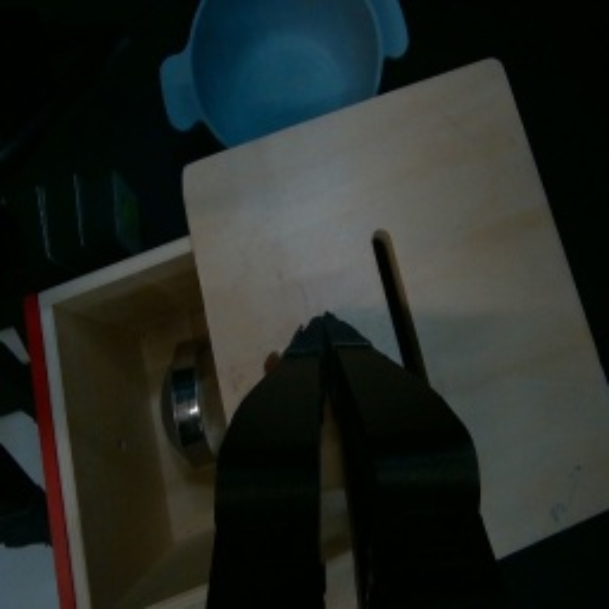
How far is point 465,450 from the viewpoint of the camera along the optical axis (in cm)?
7.2

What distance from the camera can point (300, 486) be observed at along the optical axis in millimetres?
70

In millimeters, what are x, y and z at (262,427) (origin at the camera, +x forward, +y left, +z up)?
(80, 8, -20)

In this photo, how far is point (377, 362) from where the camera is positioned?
0.348ft

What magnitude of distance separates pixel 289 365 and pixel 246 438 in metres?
0.034

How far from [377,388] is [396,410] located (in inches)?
0.41

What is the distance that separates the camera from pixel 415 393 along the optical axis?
8.9cm

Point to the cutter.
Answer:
(184,398)

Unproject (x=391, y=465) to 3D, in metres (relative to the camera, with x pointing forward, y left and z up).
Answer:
(0.071, -0.017, -0.023)

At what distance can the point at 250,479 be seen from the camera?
0.071m

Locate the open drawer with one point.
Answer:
[108, 305]

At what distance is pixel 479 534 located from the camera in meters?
0.068

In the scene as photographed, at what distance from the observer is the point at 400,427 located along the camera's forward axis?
78mm

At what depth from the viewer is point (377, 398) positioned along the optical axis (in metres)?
0.089
